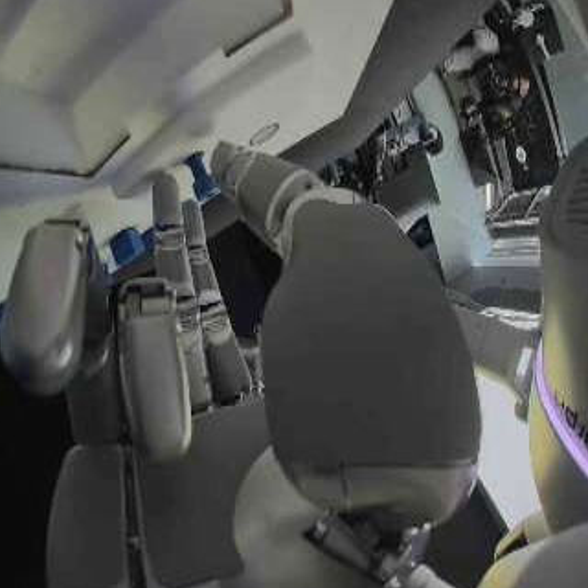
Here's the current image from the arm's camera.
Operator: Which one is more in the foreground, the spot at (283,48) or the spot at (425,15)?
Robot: spot at (283,48)
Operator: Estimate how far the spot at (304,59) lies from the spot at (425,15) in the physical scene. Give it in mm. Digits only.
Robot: 100
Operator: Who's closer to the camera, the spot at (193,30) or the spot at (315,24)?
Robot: spot at (193,30)
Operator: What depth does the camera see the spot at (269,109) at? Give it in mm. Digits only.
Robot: 119
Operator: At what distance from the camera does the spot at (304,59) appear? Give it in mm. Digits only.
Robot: 87
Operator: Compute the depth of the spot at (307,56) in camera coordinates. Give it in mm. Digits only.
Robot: 85
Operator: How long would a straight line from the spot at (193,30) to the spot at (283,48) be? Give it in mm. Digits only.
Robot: 60
